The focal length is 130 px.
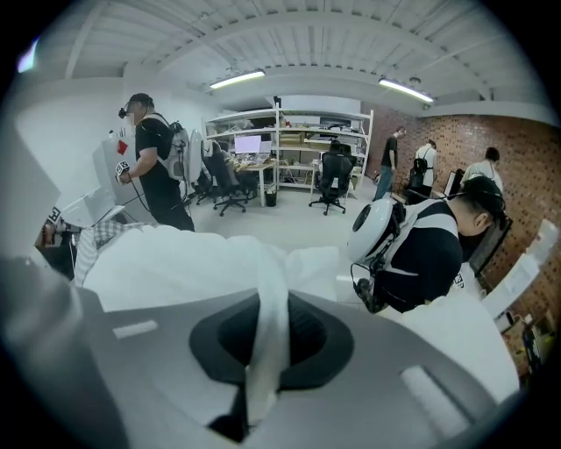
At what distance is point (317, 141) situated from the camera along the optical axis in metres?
2.140

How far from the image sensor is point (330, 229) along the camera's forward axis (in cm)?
160.6

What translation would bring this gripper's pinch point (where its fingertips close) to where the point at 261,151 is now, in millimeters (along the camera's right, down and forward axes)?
(-323, -1309, 2016)

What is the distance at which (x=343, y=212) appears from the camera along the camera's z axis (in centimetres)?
192.3

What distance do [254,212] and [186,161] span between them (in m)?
1.253

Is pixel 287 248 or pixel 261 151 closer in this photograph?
pixel 287 248

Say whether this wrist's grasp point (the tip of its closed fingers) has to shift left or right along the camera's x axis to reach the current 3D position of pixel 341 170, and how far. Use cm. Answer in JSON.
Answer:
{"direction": "right", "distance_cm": 84.0}

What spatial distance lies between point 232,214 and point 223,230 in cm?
37.6

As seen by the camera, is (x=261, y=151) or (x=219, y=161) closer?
(x=219, y=161)

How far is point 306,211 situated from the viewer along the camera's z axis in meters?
1.953

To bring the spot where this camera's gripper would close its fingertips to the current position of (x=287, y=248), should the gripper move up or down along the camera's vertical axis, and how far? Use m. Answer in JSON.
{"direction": "down", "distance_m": 0.213}

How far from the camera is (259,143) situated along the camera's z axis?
2131 millimetres

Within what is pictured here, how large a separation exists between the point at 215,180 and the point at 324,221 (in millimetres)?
1625

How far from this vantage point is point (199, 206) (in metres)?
2.174

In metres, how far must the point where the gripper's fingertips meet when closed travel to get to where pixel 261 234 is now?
1.455

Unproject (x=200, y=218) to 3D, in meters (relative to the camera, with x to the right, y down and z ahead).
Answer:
(-1.239, -0.066, 1.848)

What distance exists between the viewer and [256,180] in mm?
2125

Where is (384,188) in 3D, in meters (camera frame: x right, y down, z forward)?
(1.967, -0.663, 2.071)

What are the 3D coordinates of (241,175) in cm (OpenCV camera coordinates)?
(-57.6, -69.8, 183.7)

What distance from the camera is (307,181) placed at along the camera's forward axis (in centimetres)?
258.6

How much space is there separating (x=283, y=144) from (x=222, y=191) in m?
1.545

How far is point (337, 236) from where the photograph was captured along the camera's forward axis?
1.492 meters

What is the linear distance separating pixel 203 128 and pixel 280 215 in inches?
107.99

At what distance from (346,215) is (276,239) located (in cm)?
116.0
